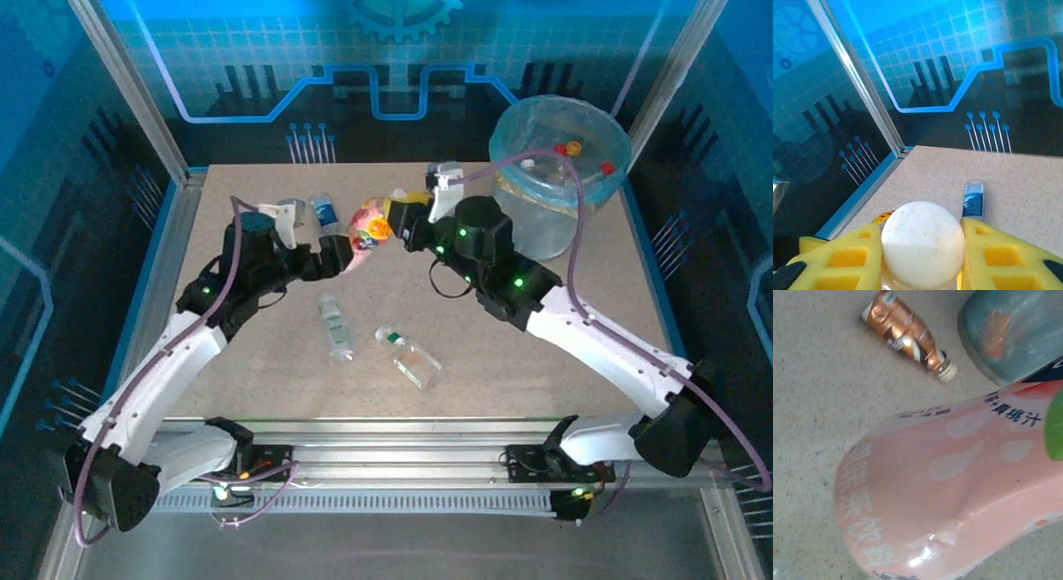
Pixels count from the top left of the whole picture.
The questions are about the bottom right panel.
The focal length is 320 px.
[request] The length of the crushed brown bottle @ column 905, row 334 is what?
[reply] 16.4 cm
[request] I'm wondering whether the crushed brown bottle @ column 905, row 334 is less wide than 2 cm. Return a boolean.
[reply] False
